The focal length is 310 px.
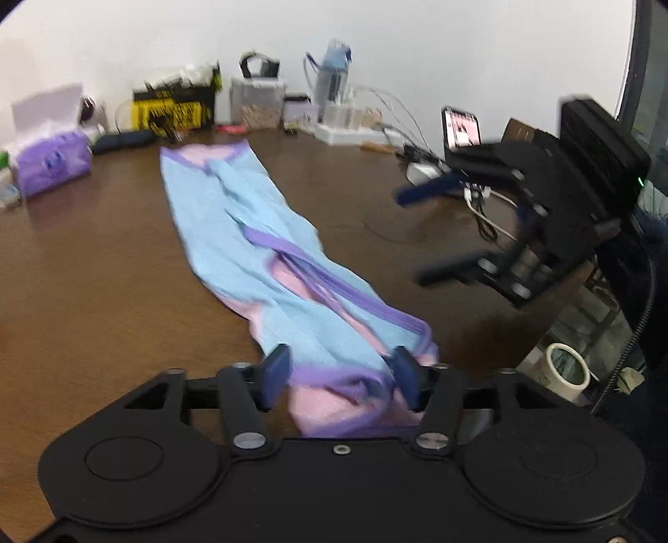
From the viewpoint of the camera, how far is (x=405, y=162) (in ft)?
1.879

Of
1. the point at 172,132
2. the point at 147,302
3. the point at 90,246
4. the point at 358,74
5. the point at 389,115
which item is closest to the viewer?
the point at 147,302

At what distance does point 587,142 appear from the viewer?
0.149 meters

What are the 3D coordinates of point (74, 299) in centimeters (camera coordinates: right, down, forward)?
(-20.1, 1.9, 17.0)

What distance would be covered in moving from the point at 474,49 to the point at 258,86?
2.782 feet

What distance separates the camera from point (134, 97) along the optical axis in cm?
47.8

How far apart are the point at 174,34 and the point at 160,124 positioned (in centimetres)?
23.8

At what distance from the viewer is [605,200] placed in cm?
15.7

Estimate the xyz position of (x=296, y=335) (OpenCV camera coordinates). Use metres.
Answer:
(-0.026, 0.035, 0.174)

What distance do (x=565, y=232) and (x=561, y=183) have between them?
42 millimetres

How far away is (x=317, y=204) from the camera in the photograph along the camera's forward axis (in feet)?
1.127

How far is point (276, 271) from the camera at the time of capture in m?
0.230

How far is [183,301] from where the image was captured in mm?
193

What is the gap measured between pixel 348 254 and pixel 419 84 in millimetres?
900

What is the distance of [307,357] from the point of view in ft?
0.536

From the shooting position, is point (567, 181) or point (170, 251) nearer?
point (567, 181)

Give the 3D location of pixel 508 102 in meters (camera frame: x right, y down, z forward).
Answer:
(0.698, -0.721, 1.027)

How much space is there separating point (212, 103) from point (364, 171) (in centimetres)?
41.5

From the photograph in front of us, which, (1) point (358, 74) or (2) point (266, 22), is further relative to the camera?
(1) point (358, 74)

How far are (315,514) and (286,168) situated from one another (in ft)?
1.475

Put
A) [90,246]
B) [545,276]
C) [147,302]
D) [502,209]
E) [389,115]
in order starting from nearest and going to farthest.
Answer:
[545,276] < [147,302] < [90,246] < [502,209] < [389,115]

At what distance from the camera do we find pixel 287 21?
599mm

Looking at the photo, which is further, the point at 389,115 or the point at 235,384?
the point at 389,115
